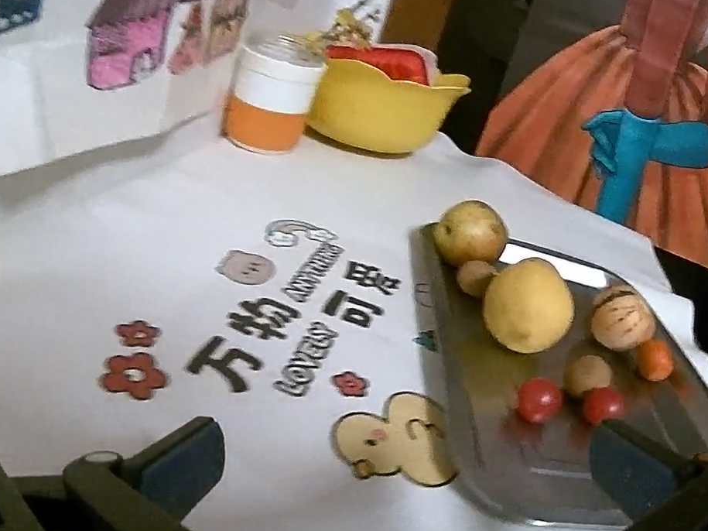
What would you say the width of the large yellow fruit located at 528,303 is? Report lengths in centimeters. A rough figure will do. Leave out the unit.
6
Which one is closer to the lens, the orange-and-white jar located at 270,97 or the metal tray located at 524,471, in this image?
metal tray
